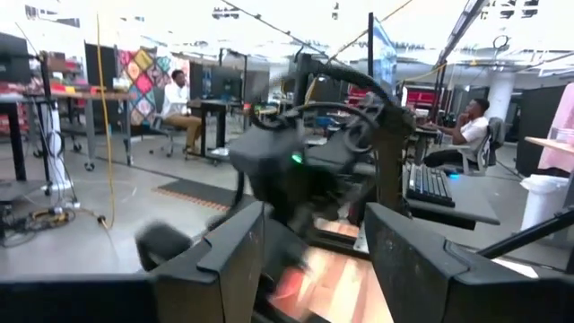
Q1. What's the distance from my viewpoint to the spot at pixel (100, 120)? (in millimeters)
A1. Relative to the camera, the spot at pixel (100, 120) sits at a depth of 4133 mm.

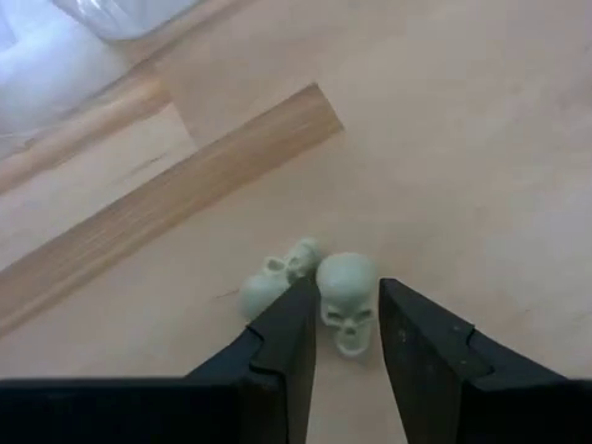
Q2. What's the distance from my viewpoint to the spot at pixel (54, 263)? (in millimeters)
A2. Relative to the camera, the spot at pixel (54, 263) sits at a depth of 160 mm.

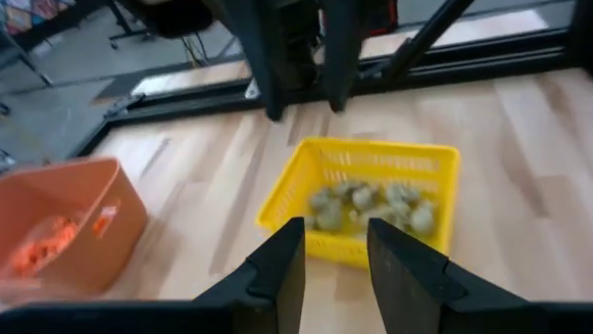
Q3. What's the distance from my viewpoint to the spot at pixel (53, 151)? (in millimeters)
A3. Relative to the camera, the spot at pixel (53, 151) sits at a depth of 2582 mm.

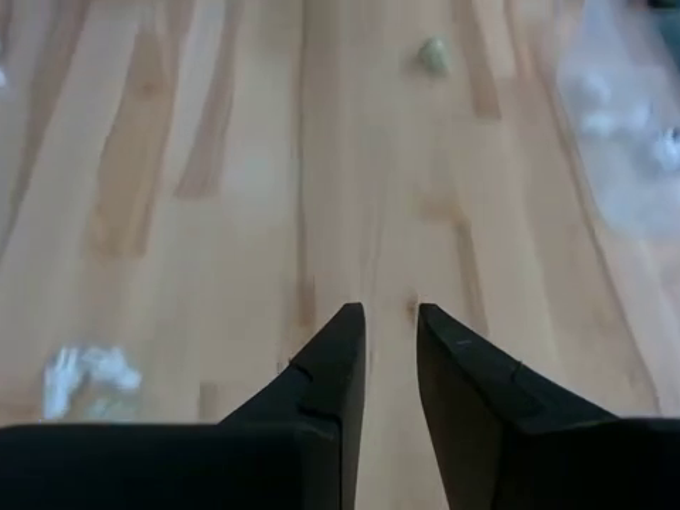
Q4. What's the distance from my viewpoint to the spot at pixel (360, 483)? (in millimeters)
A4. Relative to the camera, the spot at pixel (360, 483) sits at a depth of 248 mm.

